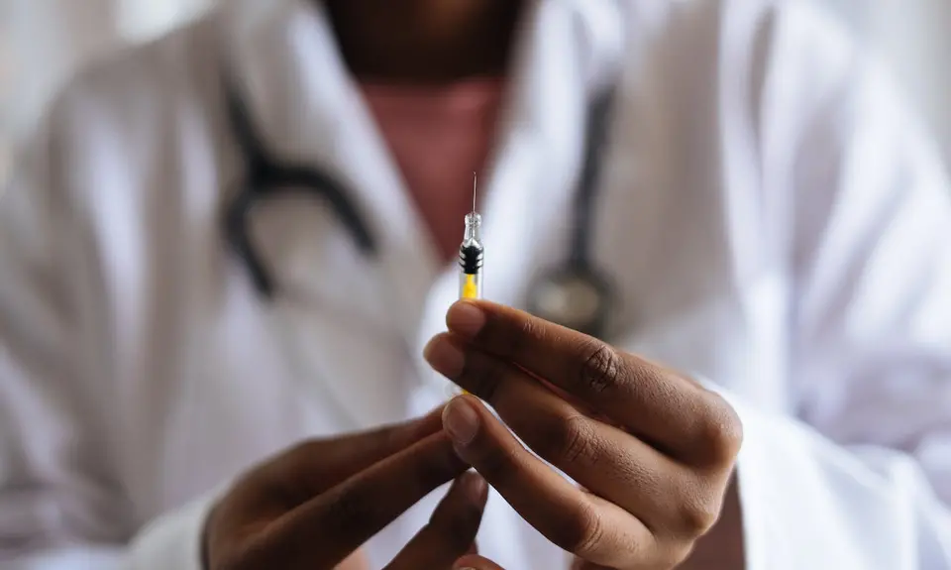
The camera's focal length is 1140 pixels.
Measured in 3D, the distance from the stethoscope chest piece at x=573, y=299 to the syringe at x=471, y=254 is 8.4 in.
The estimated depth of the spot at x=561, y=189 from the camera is 24.1 in.
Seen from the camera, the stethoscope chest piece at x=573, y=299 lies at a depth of 22.6 in.
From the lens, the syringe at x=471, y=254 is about 14.5 in away.
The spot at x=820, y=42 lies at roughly 23.9 in from the camera.
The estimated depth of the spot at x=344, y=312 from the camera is 23.8 in.
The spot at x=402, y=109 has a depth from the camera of 25.8 in.
